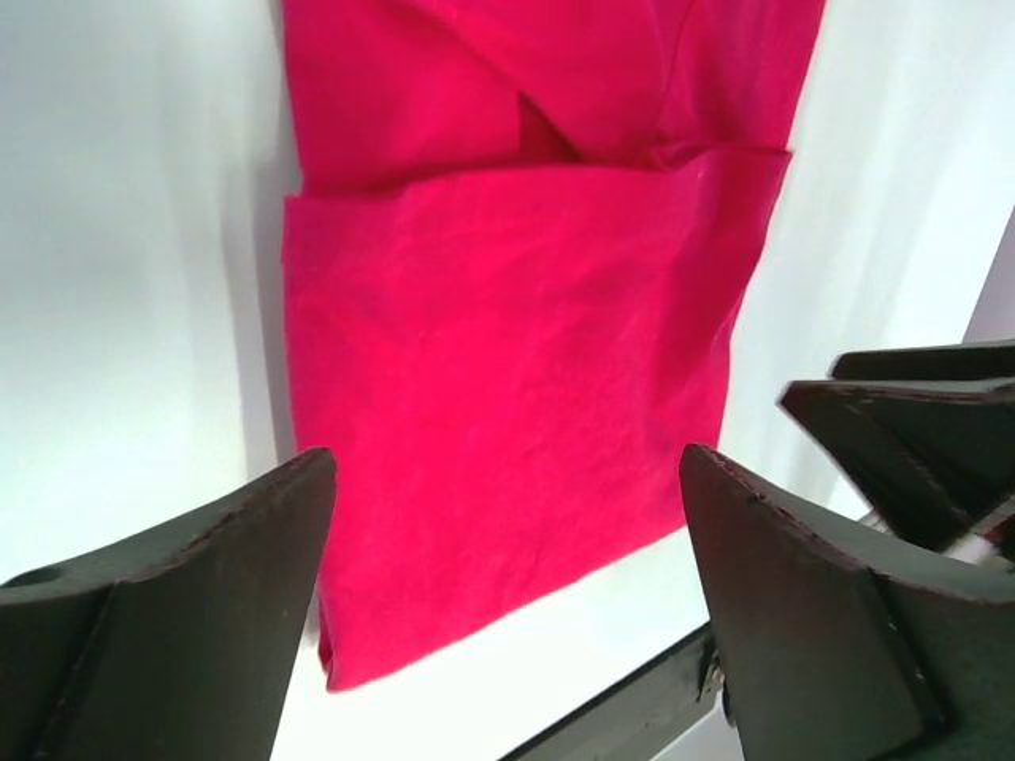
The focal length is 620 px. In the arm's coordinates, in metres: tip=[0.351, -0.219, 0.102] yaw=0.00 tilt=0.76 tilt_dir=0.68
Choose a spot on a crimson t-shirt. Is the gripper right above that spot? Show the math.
Crimson t-shirt: pixel (508, 397)
Spot straight below the gripper: (369, 362)
Error right in the image ~ 0.059 m
Error up in the image ~ -0.032 m
Image right, in the arm's axes = (cos(yaw), sin(yaw)) = (cos(0.00), sin(0.00)) = (1.000, 0.000)
Image up, in the arm's axes = (-sin(yaw), cos(yaw)) = (0.000, 1.000)
Move = error right * image right + error up * image up = 0.059 * (1.000, 0.000) + (-0.032) * (0.000, 1.000) = (0.059, -0.032) m
Target = tip + move = (0.351, -0.219) + (0.059, -0.032) = (0.410, -0.251) m
Length of the move = sqrt(0.059**2 + (-0.032)**2) = 0.067 m
Lined up (within 0.02 m)? 0.067 >= 0.02, so no
